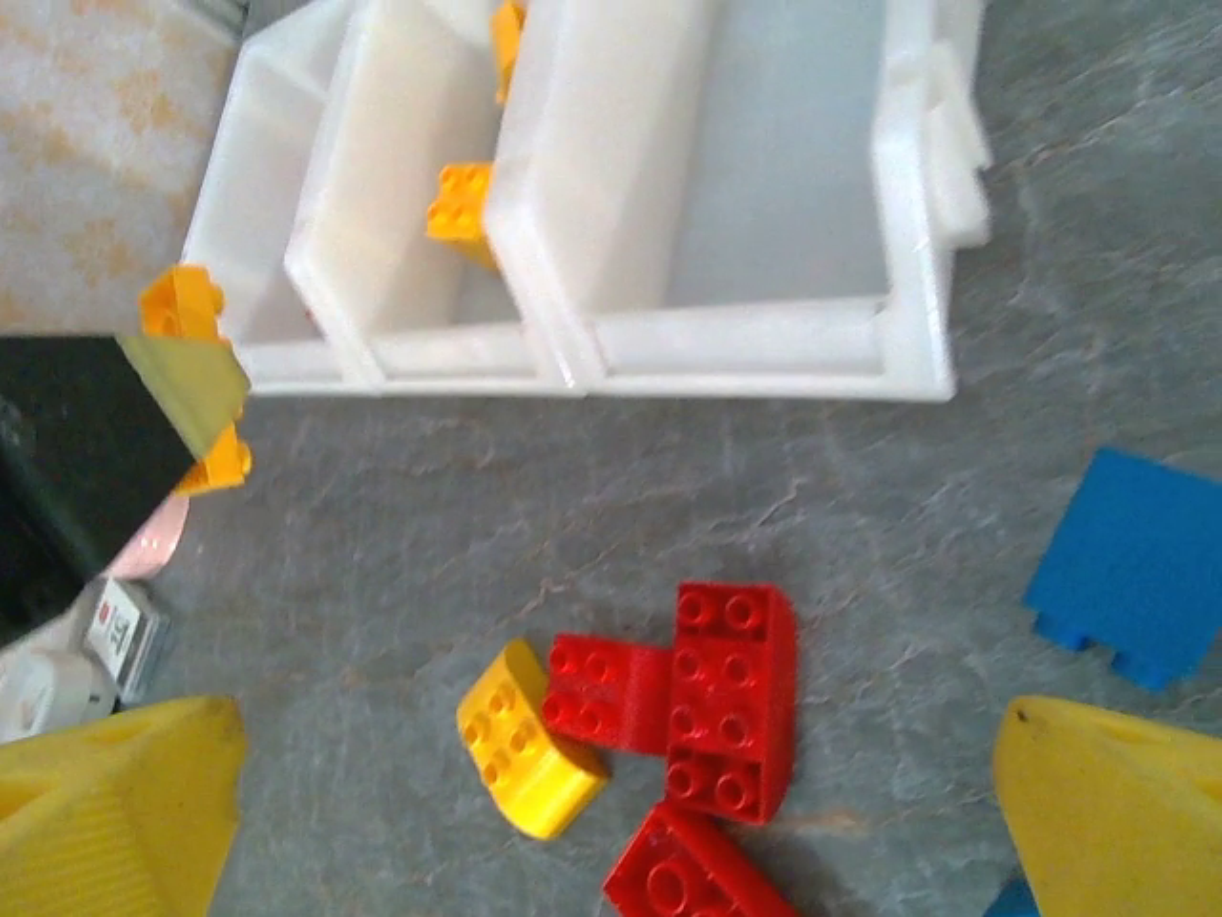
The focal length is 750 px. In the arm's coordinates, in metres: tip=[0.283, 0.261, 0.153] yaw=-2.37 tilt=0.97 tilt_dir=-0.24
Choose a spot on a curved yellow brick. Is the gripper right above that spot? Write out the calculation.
Curved yellow brick: pixel (541, 778)
Going straight down, the gripper lands at: (938, 713)
Error right in the picture ~ -0.123 m
Error up in the picture ~ -0.020 m
Picture right, in the arm's axes = (cos(yaw), sin(yaw)) = (cos(-2.37), sin(-2.37)) = (-0.717, -0.697)
Picture up, in the arm's axes = (-sin(yaw), cos(yaw)) = (0.697, -0.717)
Move = error right * picture right + error up * picture up = -0.123 * (-0.717, -0.697) + (-0.020) * (0.697, -0.717) = (0.074, 0.100) m
Goal = tip + move = (0.283, 0.261) + (0.074, 0.100) = (0.357, 0.361) m
Distance to move = sqrt(0.074**2 + 0.100**2) = 0.124 m
Lined up (within 0.02 m)? 0.124 >= 0.02, so no
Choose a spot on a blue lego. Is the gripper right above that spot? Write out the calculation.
Blue lego: pixel (1127, 581)
Going straight down, the gripper lands at: (938, 713)
Error right in the picture ~ 0.050 m
Error up in the picture ~ 0.027 m
Picture right, in the arm's axes = (cos(yaw), sin(yaw)) = (cos(-2.37), sin(-2.37)) = (-0.717, -0.697)
Picture up, in the arm's axes = (-sin(yaw), cos(yaw)) = (0.697, -0.717)
Move = error right * picture right + error up * picture up = 0.050 * (-0.717, -0.697) + 0.027 * (0.697, -0.717) = (-0.017, -0.054) m
Goal = tip + move = (0.283, 0.261) + (-0.017, -0.054) = (0.266, 0.207) m
Distance to move = sqrt((-0.017)**2 + (-0.054)**2) = 0.057 m
Lined up (within 0.02 m)? 0.057 >= 0.02, so no
